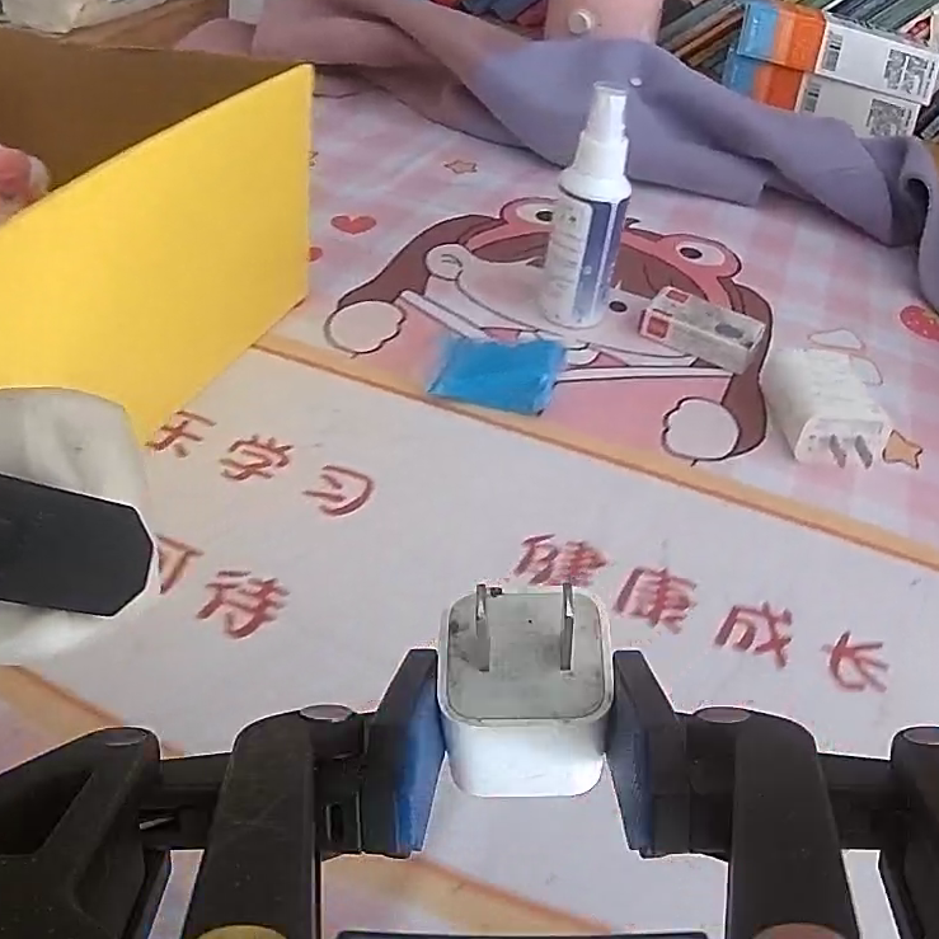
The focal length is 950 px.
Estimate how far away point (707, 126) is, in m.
0.59
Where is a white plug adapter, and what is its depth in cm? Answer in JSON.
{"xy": [521, 702], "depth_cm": 12.6}
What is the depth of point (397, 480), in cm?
35.8
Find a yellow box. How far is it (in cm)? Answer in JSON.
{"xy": [93, 289], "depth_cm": 29.3}
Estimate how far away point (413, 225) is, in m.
0.52
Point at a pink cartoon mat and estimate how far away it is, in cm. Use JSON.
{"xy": [932, 517], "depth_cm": 37.7}
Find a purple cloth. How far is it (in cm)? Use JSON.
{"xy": [677, 111], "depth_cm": 58.7}
